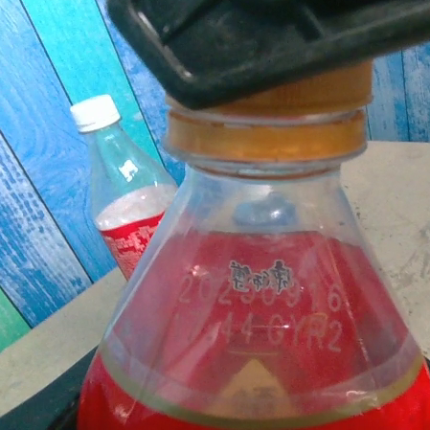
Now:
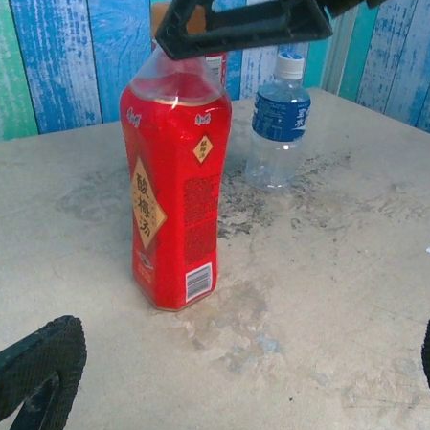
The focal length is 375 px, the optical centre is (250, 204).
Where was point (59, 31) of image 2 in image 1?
[11, 219]
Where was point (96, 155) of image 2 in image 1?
[94, 334]
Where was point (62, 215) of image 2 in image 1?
out of view
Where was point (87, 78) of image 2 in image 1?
[58, 247]
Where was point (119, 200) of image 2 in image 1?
hidden
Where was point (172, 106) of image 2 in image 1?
moved
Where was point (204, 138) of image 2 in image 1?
moved
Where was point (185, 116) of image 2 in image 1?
moved
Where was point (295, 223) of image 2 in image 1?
hidden
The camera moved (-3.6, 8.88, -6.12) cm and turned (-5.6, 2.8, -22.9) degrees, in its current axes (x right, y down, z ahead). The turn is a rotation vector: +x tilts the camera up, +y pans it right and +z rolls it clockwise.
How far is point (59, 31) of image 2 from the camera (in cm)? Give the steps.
Same point in image 1: (11, 219)
Lens distortion: small
Corrected for the turn = (11, 219) rotated by (5.6, -2.8, 22.9) degrees = (3, 81)
Shift in x = 3 - 59 = -56 px
Pixels from centre = 3 - 250 = -247 px
Depth = (focal length * move right - pixels from centre * move ahead) / shift = (375 * (-3.6) - (-247) * (-6.12)) / (-56) = (-1350 - 1511.64) / (-56) = -2861.64 / (-56) = 51.1 cm
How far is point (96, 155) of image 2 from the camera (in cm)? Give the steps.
Same point in image 1: (94, 334)
Lens distortion: small
Corrected for the turn = (94, 334) rotated by (5.6, -2.8, 22.9) degrees = (44, 224)
Shift in y = 224 - 155 = 69 px
Pixels from centre = 224 - 204 = 20 px
Depth = (focal length * move down - pixels from centre * move ahead) / shift = (375 * 8.88 - 20 * (-6.12)) / 69 = (3330 - (-122.4)) / 69 = 3452.4 / 69 = 50.0 cm
